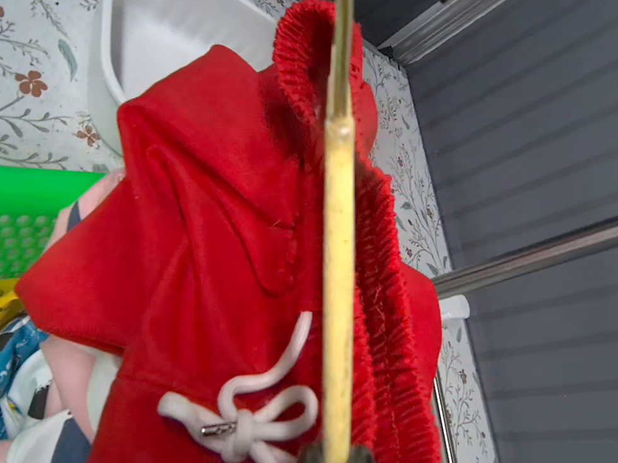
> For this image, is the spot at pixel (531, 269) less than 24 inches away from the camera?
Yes.
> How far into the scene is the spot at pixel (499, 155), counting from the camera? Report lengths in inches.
About 26.9 inches.
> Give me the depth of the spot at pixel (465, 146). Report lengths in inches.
About 28.7 inches.
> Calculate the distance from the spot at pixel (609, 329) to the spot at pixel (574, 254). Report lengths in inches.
About 12.4 inches.
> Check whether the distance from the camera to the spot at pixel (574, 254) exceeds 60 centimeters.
No.
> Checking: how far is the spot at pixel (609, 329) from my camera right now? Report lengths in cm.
About 54.9 centimeters.
